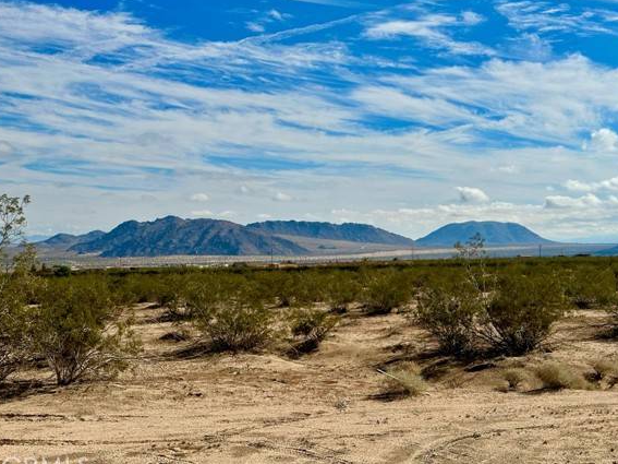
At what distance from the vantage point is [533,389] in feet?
45.0

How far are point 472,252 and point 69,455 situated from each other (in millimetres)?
12420

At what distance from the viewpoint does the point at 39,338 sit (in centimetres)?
1419

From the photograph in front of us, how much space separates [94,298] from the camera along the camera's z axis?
1648 centimetres

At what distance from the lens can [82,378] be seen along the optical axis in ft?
48.0

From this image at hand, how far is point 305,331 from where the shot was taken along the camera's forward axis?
20582 mm

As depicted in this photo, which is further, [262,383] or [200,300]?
[200,300]

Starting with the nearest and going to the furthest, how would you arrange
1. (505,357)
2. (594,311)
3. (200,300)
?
(505,357), (200,300), (594,311)

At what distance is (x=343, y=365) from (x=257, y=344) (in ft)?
9.56

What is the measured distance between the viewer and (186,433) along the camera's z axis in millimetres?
10500

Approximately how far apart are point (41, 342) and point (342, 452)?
7803 millimetres

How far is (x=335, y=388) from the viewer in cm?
1460

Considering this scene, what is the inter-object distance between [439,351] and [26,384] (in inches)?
398

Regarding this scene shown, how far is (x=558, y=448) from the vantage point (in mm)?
9208

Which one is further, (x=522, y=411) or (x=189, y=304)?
(x=189, y=304)

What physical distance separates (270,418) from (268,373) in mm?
4600

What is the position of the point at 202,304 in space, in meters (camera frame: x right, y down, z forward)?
(-3.25, 2.19, 20.69)

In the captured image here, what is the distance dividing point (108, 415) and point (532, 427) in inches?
278

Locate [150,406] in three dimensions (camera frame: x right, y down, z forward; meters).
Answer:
(-2.96, 3.27, 12.78)

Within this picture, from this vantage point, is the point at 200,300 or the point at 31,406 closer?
the point at 31,406

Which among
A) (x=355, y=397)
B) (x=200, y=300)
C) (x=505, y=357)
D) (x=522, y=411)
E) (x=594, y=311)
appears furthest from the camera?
(x=594, y=311)

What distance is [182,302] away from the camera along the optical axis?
95.6ft

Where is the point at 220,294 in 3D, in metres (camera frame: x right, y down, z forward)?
(-2.74, 1.93, 21.15)
